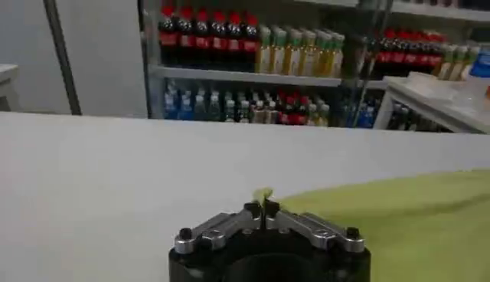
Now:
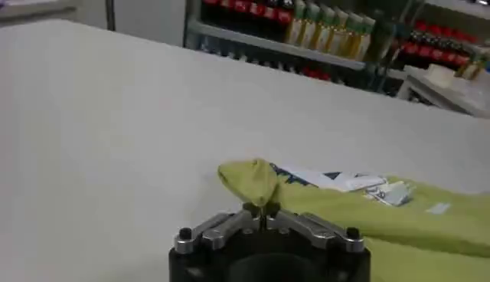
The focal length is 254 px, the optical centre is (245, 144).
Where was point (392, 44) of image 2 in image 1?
[366, 56]
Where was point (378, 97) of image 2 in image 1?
[376, 134]
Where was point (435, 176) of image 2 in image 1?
out of view
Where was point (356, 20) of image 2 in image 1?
[325, 38]
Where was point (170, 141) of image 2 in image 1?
out of view
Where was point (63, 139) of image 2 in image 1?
out of view
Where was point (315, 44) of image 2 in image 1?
[287, 68]
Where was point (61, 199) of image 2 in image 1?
out of view
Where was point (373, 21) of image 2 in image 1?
[342, 36]
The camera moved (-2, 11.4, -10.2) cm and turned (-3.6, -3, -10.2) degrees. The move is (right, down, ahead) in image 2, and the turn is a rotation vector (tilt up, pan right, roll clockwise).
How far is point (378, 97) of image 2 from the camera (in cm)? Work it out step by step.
In image 1: (376, 134)
Lens distortion: small
Without the rotation = (376, 134) rotated by (3.6, 3, 10.2) degrees = (395, 143)
Shift in y = 143 − 97 = 46 px
Pixels from centre = 143 − 144 = -1 px
Depth = (focal length × move down − pixels from centre × move ahead) / shift = (254 × 11.4 − (-1) × (-10.2)) / 46 = (2895.6 − 10.2) / 46 = 2885.4 / 46 = 62.7 cm
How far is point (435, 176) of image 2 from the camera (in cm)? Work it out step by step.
In image 1: out of view, so can't triangulate
Depth ≈ 36.9 cm
